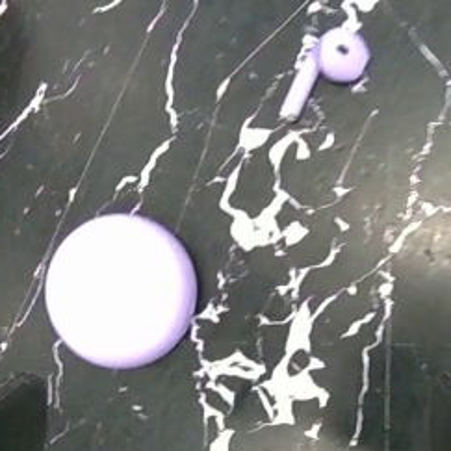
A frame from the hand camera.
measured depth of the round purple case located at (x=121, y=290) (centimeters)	23
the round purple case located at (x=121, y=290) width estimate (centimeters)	5
